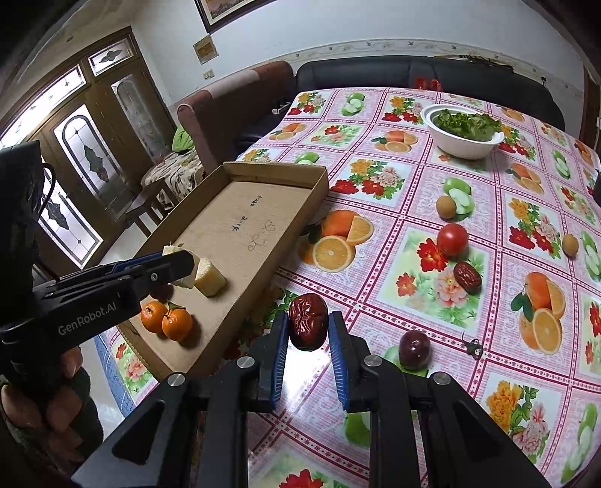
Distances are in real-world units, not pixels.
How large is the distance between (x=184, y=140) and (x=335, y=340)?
266.7 cm

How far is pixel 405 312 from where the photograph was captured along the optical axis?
182 mm

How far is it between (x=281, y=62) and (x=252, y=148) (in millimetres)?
1619

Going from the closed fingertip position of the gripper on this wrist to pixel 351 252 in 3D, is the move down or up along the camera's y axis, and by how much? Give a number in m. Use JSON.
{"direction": "up", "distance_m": 0.042}

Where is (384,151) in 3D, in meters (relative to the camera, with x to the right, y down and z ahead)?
(0.127, -0.176, 0.337)

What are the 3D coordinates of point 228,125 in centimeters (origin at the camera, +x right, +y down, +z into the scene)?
(-48.4, -82.9, 120.8)

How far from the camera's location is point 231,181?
387 millimetres

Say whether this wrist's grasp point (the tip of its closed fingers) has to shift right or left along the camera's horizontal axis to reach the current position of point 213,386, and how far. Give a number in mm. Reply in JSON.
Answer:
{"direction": "left", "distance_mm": 30}

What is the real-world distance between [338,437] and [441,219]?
0.243 metres

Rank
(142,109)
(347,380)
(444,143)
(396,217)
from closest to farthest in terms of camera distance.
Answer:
(347,380), (396,217), (444,143), (142,109)

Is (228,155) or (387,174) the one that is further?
(228,155)

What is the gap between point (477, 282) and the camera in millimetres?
162

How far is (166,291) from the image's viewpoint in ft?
0.820

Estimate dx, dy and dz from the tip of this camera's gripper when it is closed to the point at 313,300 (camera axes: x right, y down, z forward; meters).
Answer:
(0.003, -0.014, -0.009)

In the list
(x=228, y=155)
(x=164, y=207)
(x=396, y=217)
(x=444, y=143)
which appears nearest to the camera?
(x=396, y=217)

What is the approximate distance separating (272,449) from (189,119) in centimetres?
145.6

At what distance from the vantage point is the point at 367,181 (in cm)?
30.0

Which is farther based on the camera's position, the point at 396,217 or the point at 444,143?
the point at 444,143

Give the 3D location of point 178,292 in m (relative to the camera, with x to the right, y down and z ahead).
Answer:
(-0.157, 0.042, 0.250)

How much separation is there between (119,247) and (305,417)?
2953 mm

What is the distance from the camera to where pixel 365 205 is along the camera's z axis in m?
0.275

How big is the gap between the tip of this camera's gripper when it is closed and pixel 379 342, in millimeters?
79

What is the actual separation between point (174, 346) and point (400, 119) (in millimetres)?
533

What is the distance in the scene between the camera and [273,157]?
16.18 inches

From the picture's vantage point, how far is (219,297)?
0.232 metres

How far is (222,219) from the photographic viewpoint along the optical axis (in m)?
0.318

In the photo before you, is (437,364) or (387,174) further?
(387,174)
